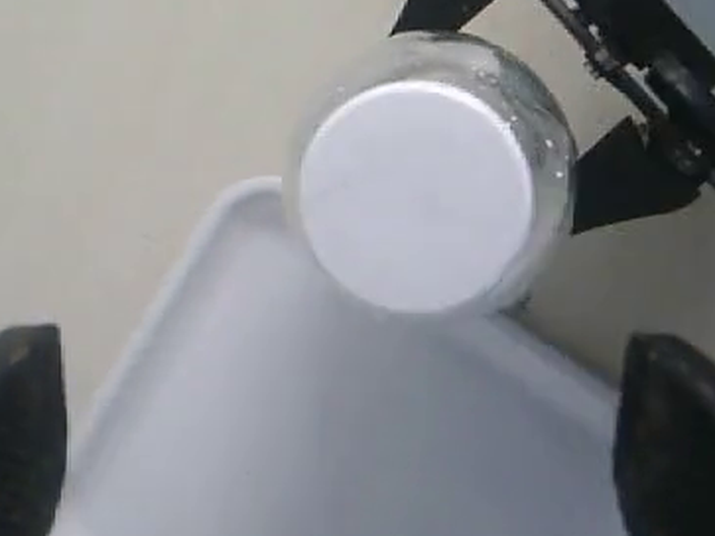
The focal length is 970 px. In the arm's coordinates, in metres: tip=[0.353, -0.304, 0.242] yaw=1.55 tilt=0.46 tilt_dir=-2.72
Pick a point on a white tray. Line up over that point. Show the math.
White tray: at (312, 477)
Going straight down, the gripper lands at: (484, 264)
Error right in the image: about -0.068 m
Error up in the image: about -0.083 m
Image right, in the arm's axes = (cos(yaw), sin(yaw)) = (cos(1.55), sin(1.55)) = (0.021, 1.000)
Image up, in the arm's axes = (-sin(yaw), cos(yaw)) = (-1.000, 0.021)
Move = error right * image right + error up * image up = -0.068 * (0.021, 1.000) + (-0.083) * (-1.000, 0.021) = (0.082, -0.070) m
New position = tip + move = (0.353, -0.304) + (0.082, -0.070) = (0.435, -0.374) m
Distance to move = sqrt(0.082^2 + (-0.070)^2) = 0.108 m
Already lined up (within 0.02 m)? 0.108 >= 0.02, so no
